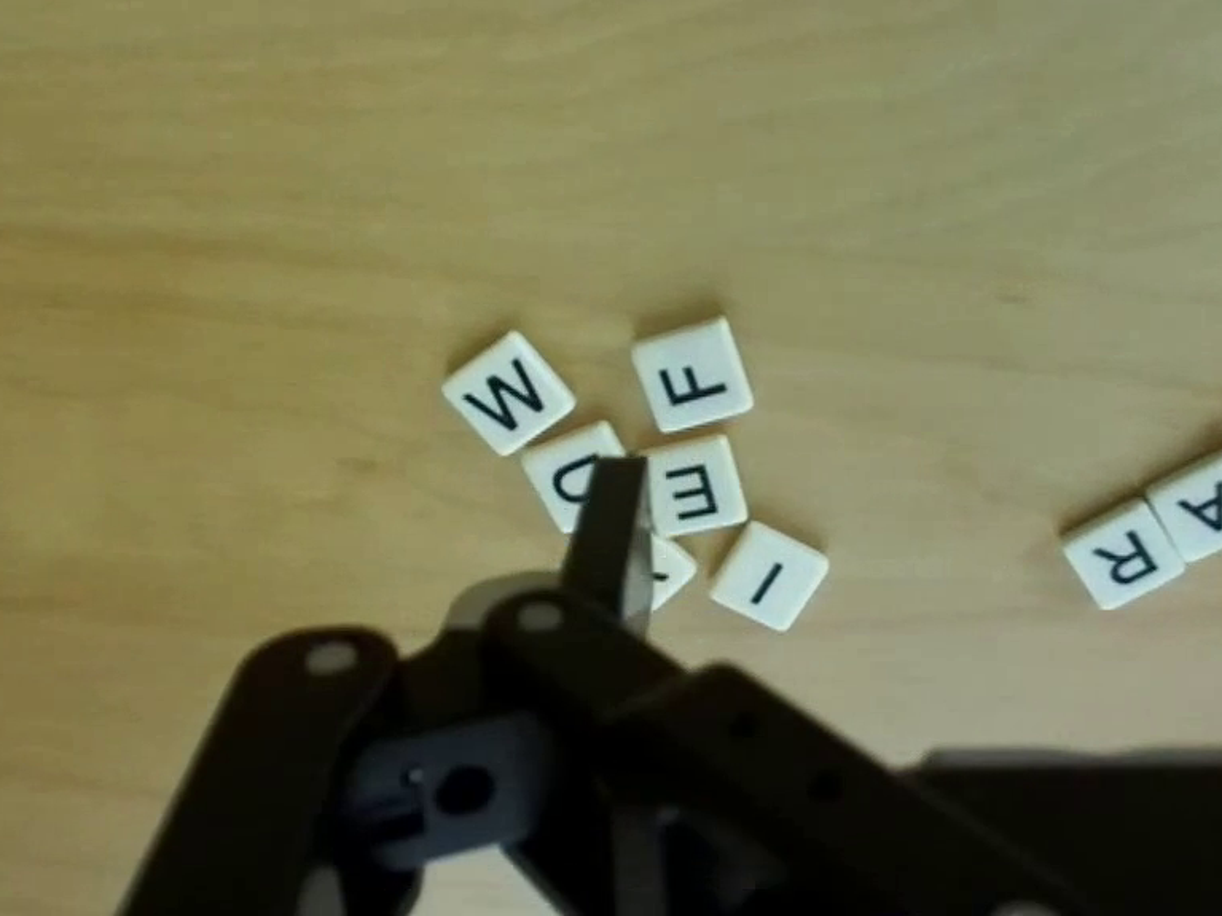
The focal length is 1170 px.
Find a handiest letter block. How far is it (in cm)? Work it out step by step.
Pixel: (505, 392)
Endpoints: (476, 357), (540, 432)
Apparent span = sqrt((540 - 476)^2 + (432 - 357)^2) = 99 px
Actual span ≈ 1.9 cm
Depth = focal length * actual span / apparent span = 1170 * 1.9 / 99 = 22.5 cm
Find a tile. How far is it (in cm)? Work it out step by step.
Pixel: (1120, 555)
Endpoints: (1081, 580), (1163, 531)
Apparent span = sqrt((1163 - 1081)^2 + (580 - 531)^2) = 96 px
Actual span ≈ 1.9 cm
Depth = focal length * actual span / apparent span = 1170 * 1.9 / 96 = 23.2 cm
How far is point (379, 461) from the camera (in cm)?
23.1
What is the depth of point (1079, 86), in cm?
20.2
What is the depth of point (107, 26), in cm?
20.0
